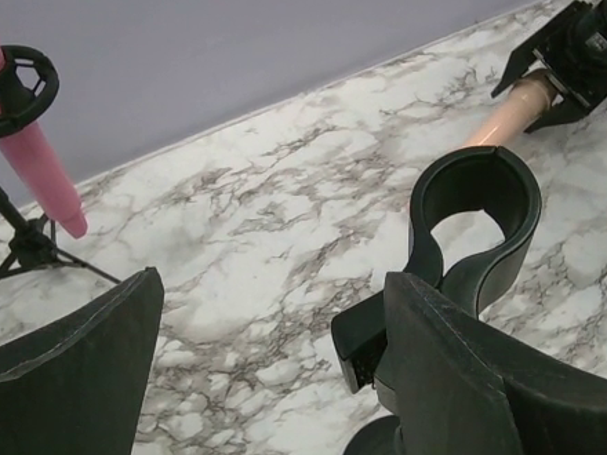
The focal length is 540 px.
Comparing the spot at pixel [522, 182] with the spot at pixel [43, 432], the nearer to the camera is the spot at pixel [43, 432].
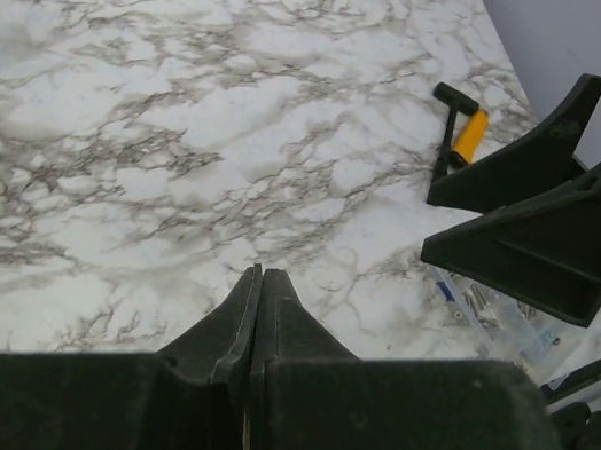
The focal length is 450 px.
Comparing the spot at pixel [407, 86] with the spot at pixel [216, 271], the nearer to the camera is the spot at pixel [216, 271].
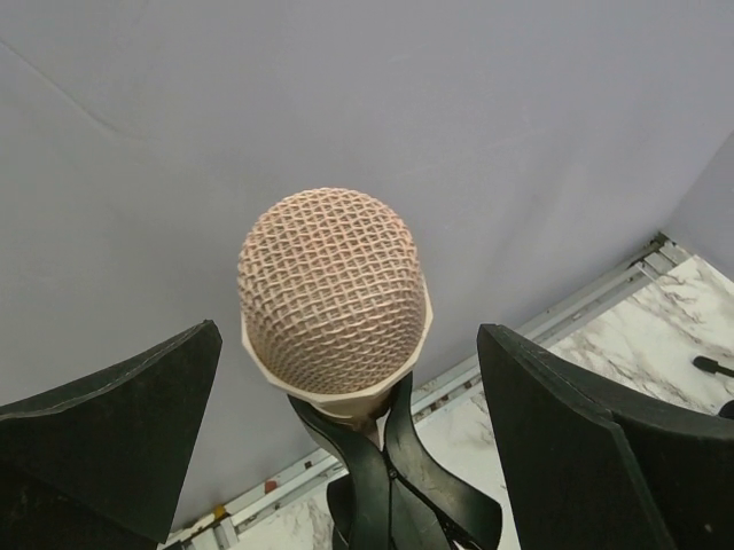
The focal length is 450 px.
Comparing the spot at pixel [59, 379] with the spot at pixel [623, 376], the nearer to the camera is the spot at pixel [59, 379].
